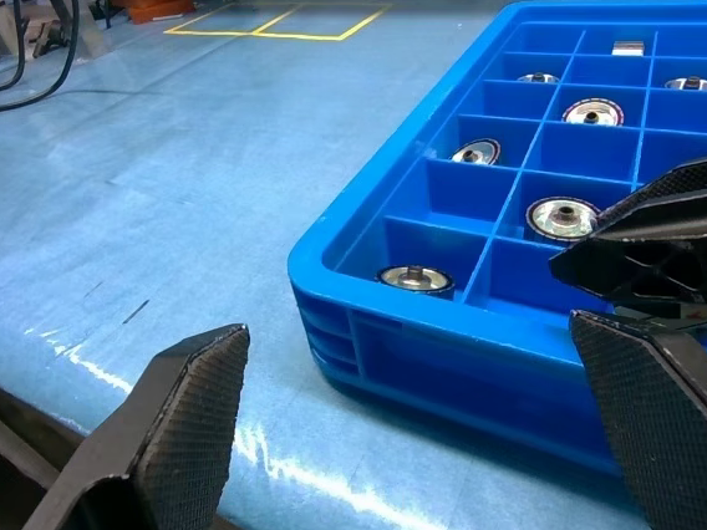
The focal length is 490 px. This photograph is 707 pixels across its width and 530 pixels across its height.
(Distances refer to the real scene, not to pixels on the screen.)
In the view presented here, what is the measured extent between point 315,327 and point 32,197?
329 millimetres

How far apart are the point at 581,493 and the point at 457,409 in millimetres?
49

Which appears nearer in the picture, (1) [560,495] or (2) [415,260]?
(1) [560,495]

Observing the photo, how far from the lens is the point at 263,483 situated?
187mm

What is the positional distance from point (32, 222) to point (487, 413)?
352 millimetres

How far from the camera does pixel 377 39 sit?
58.5cm

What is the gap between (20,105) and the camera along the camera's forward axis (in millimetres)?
576

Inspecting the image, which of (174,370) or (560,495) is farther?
(560,495)

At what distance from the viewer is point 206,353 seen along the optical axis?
8.4 cm

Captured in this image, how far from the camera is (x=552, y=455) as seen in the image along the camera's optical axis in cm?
17.6

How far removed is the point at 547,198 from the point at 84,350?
247 millimetres

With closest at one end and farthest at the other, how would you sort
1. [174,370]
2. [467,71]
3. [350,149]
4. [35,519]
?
[35,519] < [174,370] < [467,71] < [350,149]

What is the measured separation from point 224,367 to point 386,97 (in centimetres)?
40.9

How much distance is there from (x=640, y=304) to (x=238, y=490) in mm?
153

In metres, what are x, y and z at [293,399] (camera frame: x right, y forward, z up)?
(-0.026, 0.212, -0.058)

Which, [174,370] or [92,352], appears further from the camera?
[92,352]

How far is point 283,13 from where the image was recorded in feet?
2.414

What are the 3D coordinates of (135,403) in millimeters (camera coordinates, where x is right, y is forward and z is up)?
(-31, 71, -20)

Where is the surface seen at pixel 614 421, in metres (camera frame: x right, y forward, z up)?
(0.048, 0.089, -0.029)

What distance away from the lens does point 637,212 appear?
12.8cm

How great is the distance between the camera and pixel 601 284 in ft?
0.453

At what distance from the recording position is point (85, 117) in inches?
20.24

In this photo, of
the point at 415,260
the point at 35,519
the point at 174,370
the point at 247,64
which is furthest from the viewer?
the point at 247,64
